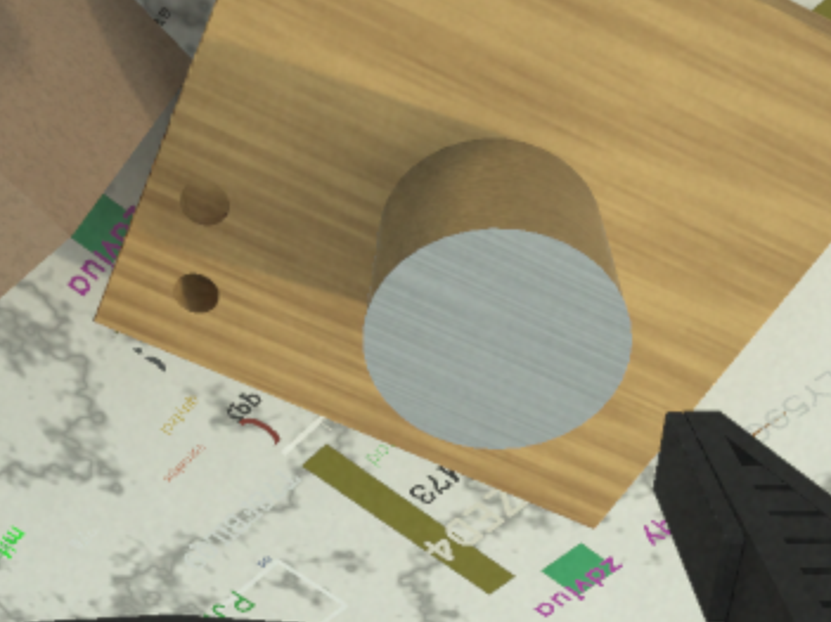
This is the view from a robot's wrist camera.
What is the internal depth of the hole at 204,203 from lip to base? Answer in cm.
0.4

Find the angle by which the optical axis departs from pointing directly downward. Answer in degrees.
33

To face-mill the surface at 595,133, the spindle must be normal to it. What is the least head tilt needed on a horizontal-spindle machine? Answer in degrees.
90

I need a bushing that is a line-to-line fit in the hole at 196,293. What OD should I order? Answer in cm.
1.1

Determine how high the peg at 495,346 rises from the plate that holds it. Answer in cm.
4.0

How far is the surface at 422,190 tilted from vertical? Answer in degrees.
0

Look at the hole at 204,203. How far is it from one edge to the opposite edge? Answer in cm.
1.1

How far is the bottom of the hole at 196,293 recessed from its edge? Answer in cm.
1.4

